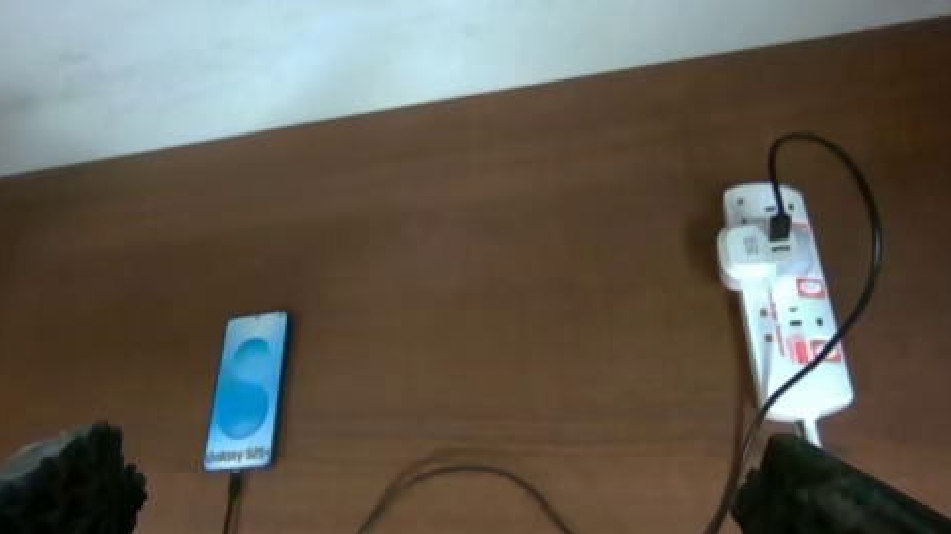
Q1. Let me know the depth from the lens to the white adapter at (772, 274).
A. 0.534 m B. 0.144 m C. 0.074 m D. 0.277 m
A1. A

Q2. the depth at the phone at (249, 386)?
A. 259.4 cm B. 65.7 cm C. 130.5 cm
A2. B

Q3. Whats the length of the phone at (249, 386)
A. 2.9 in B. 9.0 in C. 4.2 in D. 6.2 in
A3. D

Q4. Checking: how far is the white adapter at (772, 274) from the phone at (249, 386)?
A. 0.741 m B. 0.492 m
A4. B

